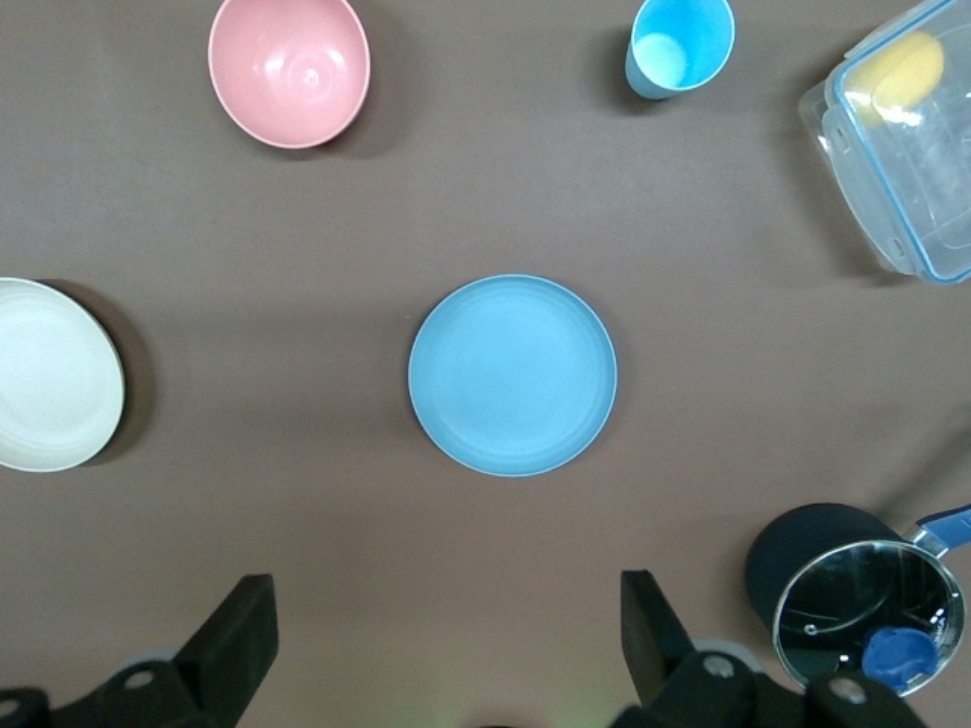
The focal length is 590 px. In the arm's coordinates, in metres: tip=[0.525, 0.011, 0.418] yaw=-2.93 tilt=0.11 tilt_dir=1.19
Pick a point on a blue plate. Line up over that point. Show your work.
Blue plate: pixel (513, 363)
Spot straight below the gripper: (500, 338)
Offset right in the picture ≈ 0.012 m
Offset up in the picture ≈ -0.025 m
Picture right, in the arm's axes = (cos(yaw), sin(yaw)) = (cos(-2.93), sin(-2.93)) = (-0.978, -0.210)
Picture up, in the arm's axes = (-sin(yaw), cos(yaw)) = (0.210, -0.978)
Move = offset right · picture right + offset up · picture up = 0.012 · (-0.978, -0.210) + (-0.025) · (0.210, -0.978) = (-0.017, 0.022) m
Target = tip + move = (0.525, 0.011) + (-0.017, 0.022) = (0.508, 0.033) m
Distance to move = √((-0.017)² + 0.022²) = 0.028 m
Lined up before moving (within 0.02 m)? 0.028 ≥ 0.02, so no
